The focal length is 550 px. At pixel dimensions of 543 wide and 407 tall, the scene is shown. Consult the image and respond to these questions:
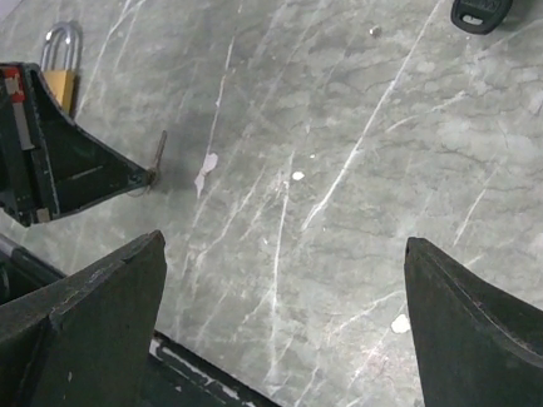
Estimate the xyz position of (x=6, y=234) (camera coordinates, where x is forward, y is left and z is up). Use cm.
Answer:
(58.4, 27.5, -3.2)

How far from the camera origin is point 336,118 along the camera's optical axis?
31.3cm

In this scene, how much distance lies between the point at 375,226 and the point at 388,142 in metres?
0.05

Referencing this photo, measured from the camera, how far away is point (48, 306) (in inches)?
3.74

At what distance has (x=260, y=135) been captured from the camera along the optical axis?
353 mm

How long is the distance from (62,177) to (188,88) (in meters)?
0.11

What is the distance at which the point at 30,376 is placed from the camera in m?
0.08

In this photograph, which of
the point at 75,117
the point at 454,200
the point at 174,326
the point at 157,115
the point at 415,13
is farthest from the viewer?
the point at 75,117

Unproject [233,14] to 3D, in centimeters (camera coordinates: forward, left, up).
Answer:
(37.9, 2.6, 13.3)

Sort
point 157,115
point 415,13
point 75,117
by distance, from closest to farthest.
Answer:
1. point 415,13
2. point 157,115
3. point 75,117

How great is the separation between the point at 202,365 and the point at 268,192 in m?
0.13

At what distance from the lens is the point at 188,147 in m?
0.40

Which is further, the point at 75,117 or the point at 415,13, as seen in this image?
the point at 75,117

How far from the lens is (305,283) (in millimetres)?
318

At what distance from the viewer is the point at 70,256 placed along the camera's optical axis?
0.49m

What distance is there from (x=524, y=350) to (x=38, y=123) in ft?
1.06

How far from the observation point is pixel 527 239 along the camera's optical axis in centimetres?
23.8

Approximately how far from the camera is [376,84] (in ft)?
0.97

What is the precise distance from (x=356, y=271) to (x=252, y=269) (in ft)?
0.25

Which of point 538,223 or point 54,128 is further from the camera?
point 54,128

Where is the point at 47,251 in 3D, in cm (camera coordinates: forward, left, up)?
(52.2, 20.9, -4.4)

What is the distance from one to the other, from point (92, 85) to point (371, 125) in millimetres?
301

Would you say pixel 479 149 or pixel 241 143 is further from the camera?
pixel 241 143
